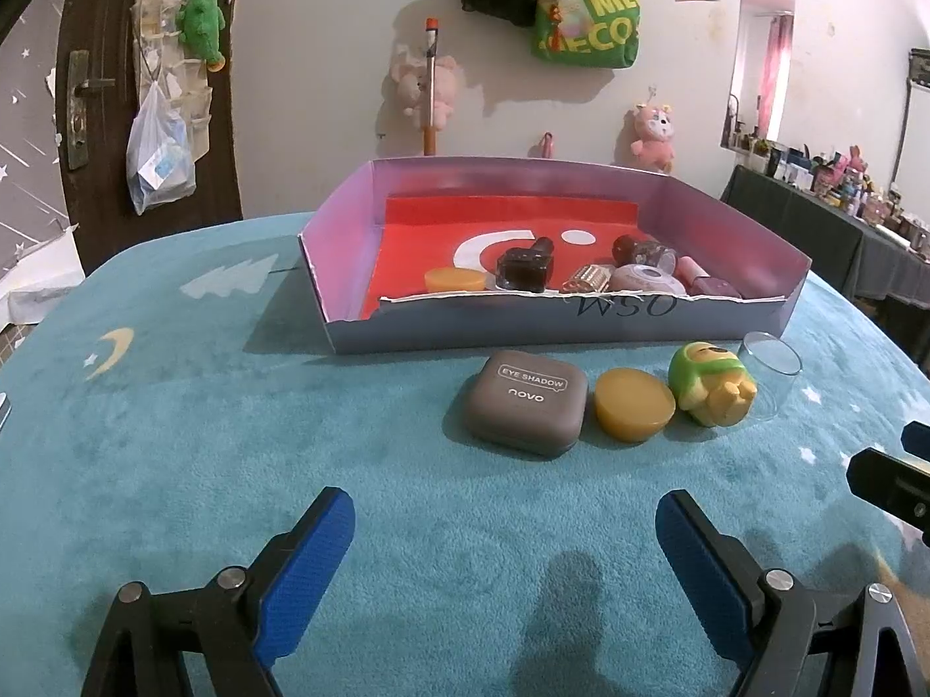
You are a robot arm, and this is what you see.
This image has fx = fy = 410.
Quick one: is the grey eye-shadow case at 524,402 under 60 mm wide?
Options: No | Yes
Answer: Yes
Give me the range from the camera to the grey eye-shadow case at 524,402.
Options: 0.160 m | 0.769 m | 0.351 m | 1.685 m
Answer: 0.160 m
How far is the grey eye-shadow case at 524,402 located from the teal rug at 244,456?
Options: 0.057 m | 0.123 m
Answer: 0.123 m
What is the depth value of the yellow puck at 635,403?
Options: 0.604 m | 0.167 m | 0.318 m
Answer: 0.167 m
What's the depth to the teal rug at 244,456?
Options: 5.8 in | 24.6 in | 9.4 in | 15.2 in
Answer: 5.8 in
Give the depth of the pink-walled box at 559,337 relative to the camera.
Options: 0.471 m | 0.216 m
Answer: 0.216 m
